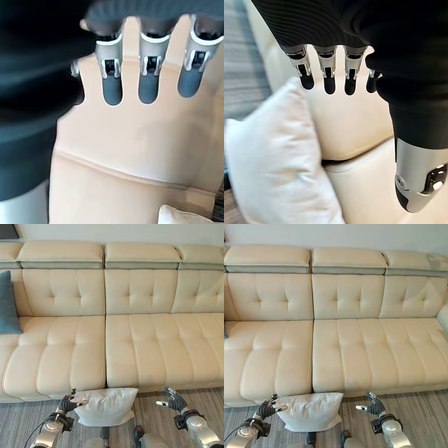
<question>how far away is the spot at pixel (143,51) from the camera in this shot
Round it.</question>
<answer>15 cm</answer>
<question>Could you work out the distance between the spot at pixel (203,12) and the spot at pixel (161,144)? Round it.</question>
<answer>34 cm</answer>
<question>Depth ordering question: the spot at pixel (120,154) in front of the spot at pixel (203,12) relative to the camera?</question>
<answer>nope</answer>
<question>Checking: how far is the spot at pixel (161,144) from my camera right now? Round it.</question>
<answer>41 cm</answer>
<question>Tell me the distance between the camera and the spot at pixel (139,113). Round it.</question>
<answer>42 cm</answer>
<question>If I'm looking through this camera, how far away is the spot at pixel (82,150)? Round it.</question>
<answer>46 cm</answer>
